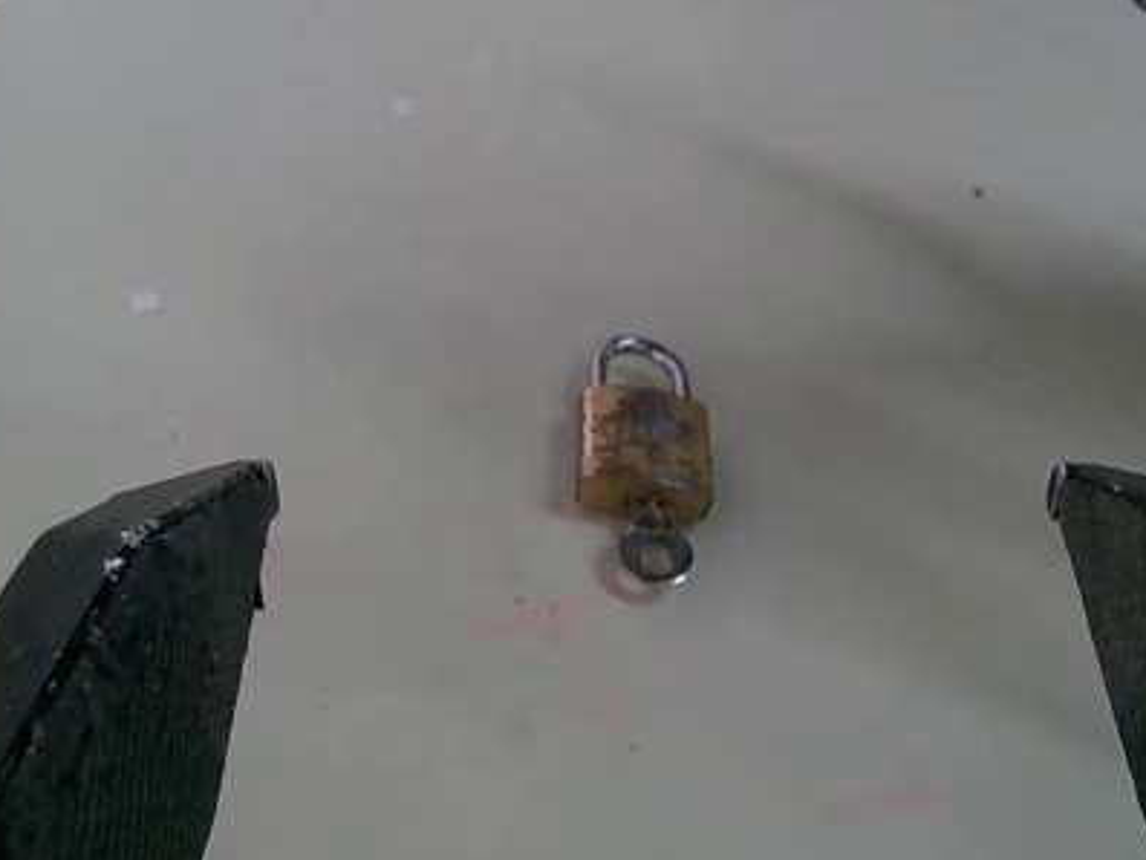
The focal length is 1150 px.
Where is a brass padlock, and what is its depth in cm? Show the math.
Pixel: (648, 460)
Edge pixels: (581, 458), (708, 458)
Apparent size = 708 - 581 = 127 px
Actual size ~ 2.2 cm
Distance from the camera = focal length * actual size / apparent size = 1150 * 2.2 / 127 = 19.9 cm
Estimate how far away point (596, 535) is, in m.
0.183
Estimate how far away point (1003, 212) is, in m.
0.283
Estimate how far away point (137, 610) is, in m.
0.074
